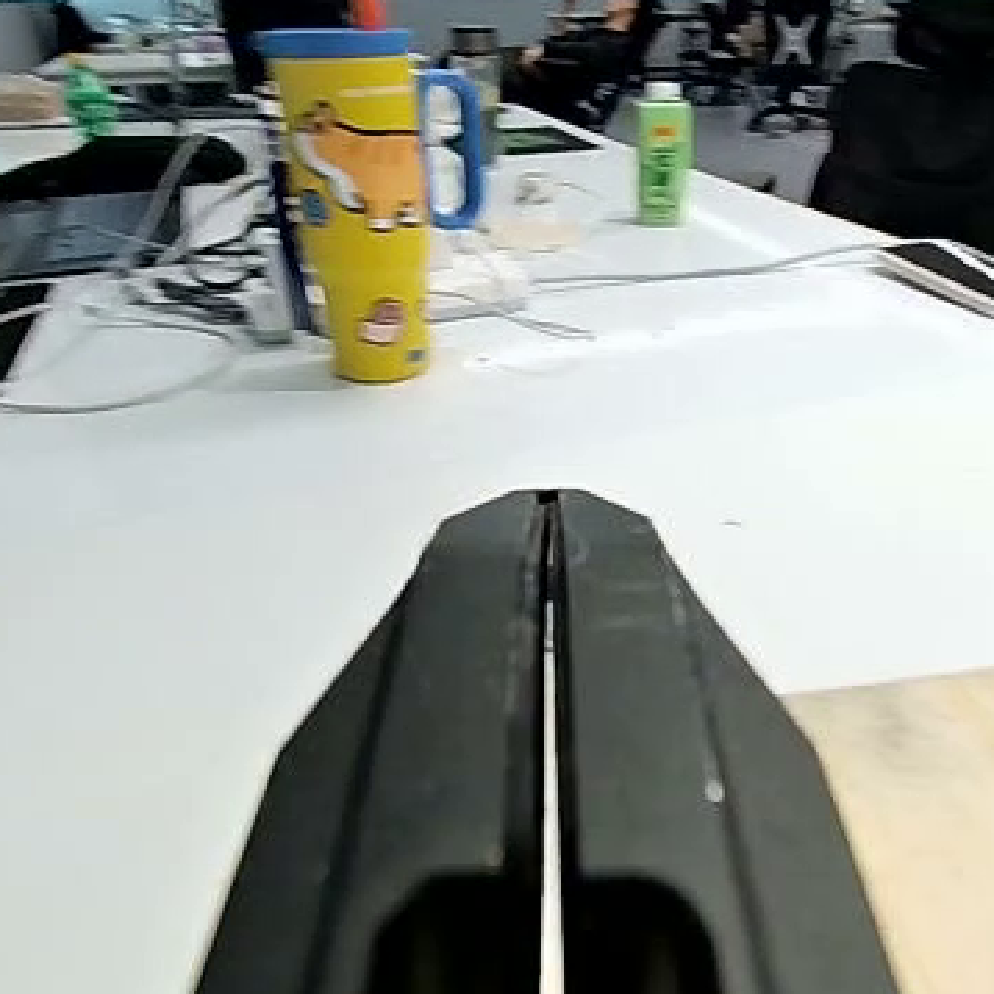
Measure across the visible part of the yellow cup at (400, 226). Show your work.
Physical size ~ 19.8 cm
Edges: (359, 32), (428, 356)
Apparent size = sqrt((428 - 359)**2 + (356 - 32)**2) = 331 px
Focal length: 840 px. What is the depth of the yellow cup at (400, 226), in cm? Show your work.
Depth = focal length * physical size / apparent size = 840 * 19.8 / 331 = 50.2 cm
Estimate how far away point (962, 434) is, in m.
0.47
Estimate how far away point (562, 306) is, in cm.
69.1
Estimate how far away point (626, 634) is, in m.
0.07
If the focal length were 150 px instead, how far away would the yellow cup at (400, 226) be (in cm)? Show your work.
Depth = focal length * physical size / apparent size = 150 * 19.8 / 331 = 9.0 cm
